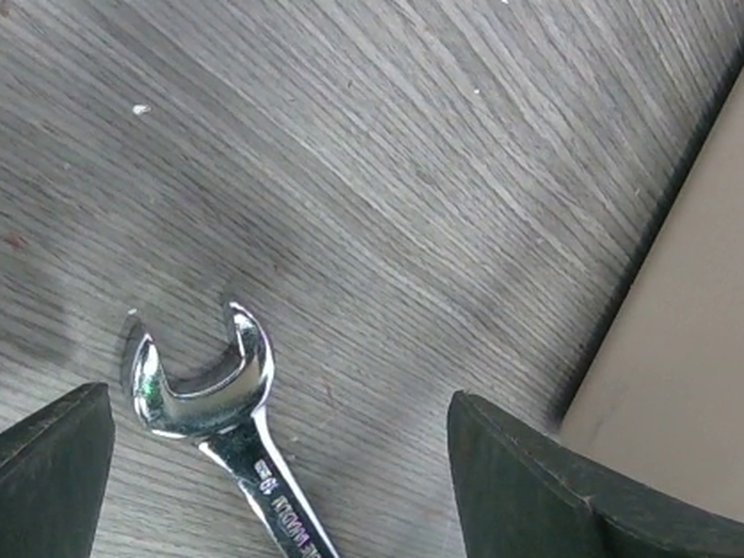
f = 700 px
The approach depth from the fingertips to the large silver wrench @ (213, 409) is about 0.013 metres.
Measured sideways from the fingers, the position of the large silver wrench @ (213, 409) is 0.017 metres left.
